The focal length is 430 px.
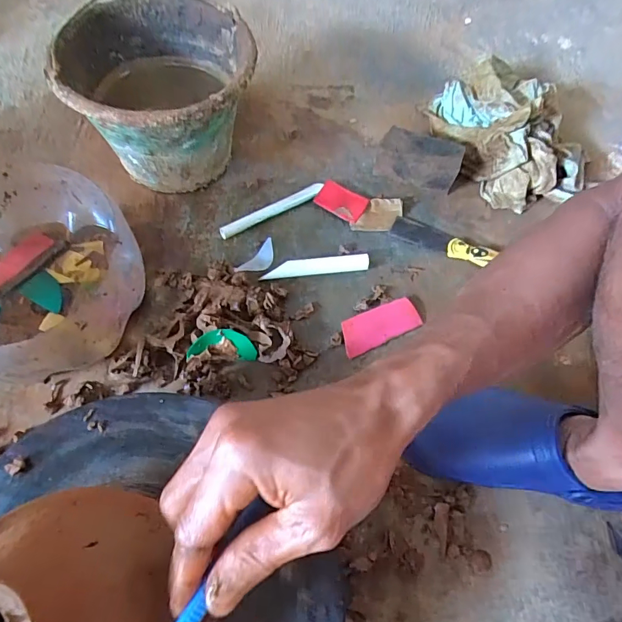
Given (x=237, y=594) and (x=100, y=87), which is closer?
(x=237, y=594)

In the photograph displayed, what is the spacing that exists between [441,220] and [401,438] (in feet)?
1.604

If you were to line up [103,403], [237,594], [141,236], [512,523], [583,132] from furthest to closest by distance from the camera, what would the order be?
[583,132] → [141,236] → [512,523] → [103,403] → [237,594]

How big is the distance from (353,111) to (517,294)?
57.5cm

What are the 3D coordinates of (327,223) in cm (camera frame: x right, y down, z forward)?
(2.3, -12.7, 64.2)

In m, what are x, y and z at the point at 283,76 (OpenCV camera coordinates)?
(-0.052, -0.424, 0.811)

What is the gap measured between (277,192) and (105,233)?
25.3 centimetres

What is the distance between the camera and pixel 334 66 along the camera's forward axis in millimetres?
810

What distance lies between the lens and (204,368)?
0.511 meters

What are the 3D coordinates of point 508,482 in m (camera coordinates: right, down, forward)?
(0.204, 0.178, 0.449)

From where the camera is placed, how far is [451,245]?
618 mm

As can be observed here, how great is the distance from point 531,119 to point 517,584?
1.976 feet

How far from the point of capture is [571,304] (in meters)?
0.289

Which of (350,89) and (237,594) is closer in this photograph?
(237,594)

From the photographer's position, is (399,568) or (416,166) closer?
(399,568)

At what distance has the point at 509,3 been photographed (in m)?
0.892

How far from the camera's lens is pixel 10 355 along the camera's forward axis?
1.306ft

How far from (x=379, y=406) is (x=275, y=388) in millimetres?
300

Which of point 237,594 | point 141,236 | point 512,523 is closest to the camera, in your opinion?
point 237,594

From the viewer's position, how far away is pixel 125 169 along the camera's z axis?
662mm

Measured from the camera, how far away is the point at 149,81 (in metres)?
0.680

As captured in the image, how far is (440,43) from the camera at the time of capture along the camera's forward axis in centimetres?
85.0

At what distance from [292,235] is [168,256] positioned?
178 millimetres
